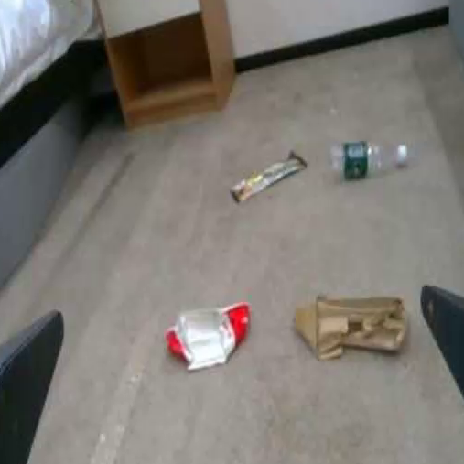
- how long is the red-and-white wrapper @ (208, 337) actually, not in the image
A: 0.32 m
B: 0.07 m
C: 0.03 m
D: 0.15 m
- D
- Let me know the depth of the garbage @ (240, 307).
A: 0.38 m
B: 0.56 m
C: 0.84 m
D: 0.25 m
- C
- between the long snack wrapper @ (267, 177) and the red-and-white wrapper @ (208, 337) which is further from camera
A: the long snack wrapper
B: the red-and-white wrapper
- A
- How far back from the lens is the small bottle @ (365, 159)?
A: 1.06 m
B: 1.55 m
- A
- How far is it from the red-and-white wrapper @ (208, 337) over to the small bottle @ (365, 159)?
A: 0.53 m
B: 0.77 m
C: 1.13 m
D: 0.36 m
- A
